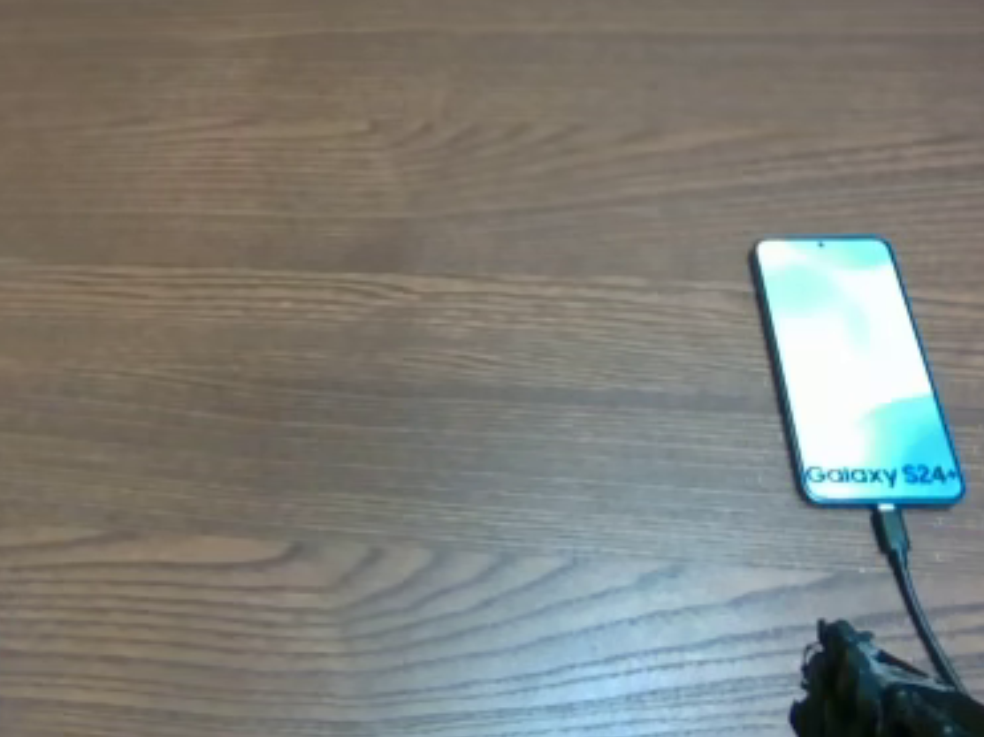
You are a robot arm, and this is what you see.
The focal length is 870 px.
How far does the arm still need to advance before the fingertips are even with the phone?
12.2 inches

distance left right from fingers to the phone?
9.0 inches right

